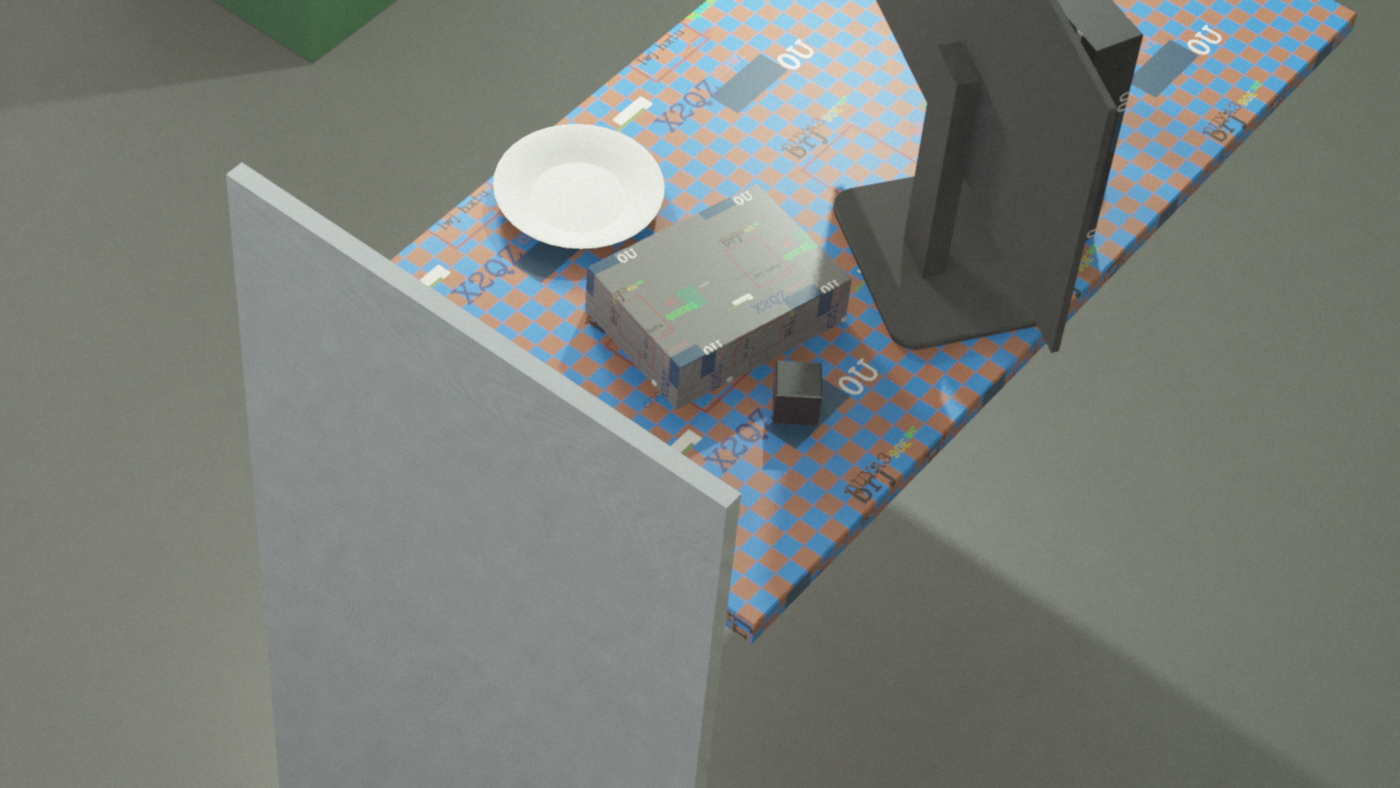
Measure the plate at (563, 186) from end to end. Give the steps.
Physical size: about 17.2 cm
Edges: (494, 186), (663, 186)
Size in pixels = 663 - 494 = 169 px
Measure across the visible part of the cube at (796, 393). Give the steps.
Physical size: about 5.9 cm
Edges: (795, 423), (799, 362)
Size in pixels = sqrt((799 - 795)^2 + (423 - 362)^2) = 61 px
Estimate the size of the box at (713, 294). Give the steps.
Physical size: about 22.1 cm
Edges: (618, 345), (814, 242)
Size in pixels = sqrt((814 - 618)^2 + (345 - 242)^2) = 221 px
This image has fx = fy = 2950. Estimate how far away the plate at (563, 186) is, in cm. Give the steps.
Depth = focal length * physical size / size in pixels = 2950 * 17.2 / 169 = 300.2 cm
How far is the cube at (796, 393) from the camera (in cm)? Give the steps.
Depth = focal length * physical size / size in pixels = 2950 * 5.9 / 61 = 285.3 cm
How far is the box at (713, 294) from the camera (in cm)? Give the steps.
Depth = focal length * physical size / size in pixels = 2950 * 22.1 / 221 = 295.0 cm
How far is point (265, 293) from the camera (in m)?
2.725
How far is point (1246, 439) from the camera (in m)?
3.957
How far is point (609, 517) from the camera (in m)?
2.566
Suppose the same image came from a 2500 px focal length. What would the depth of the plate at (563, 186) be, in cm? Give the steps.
Depth = focal length * physical size / size in pixels = 2500 * 17.2 / 169 = 254.4 cm
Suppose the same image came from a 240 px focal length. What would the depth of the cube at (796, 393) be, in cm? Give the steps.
Depth = focal length * physical size / size in pixels = 240 * 5.9 / 61 = 23.2 cm
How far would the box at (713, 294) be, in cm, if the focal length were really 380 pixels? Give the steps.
Depth = focal length * physical size / size in pixels = 380 * 22.1 / 221 = 38.0 cm
